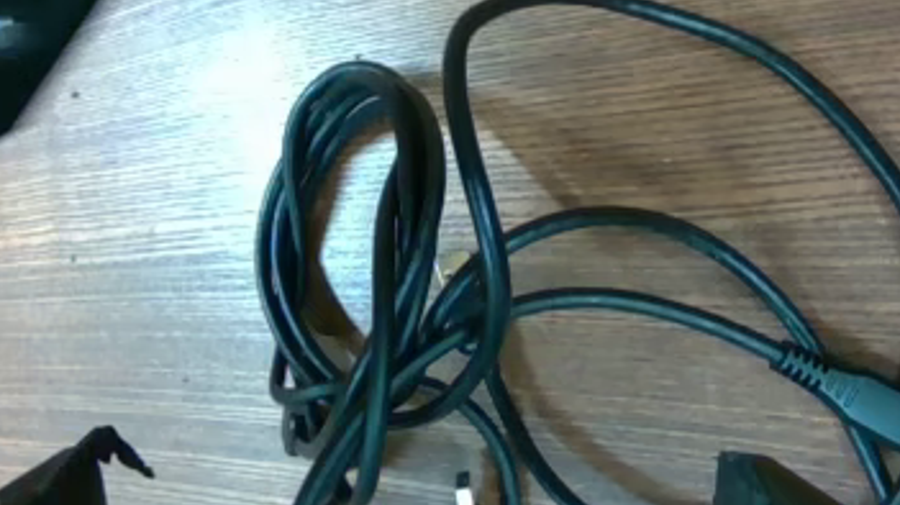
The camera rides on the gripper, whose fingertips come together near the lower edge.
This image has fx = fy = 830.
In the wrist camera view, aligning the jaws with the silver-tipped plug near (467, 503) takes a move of 1.5 cm right and 12.8 cm down.
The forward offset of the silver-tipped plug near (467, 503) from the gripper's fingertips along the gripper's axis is 12.5 cm.
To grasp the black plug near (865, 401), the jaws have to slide right.
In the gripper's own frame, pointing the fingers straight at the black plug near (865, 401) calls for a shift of 11.2 cm right and 6.4 cm down.
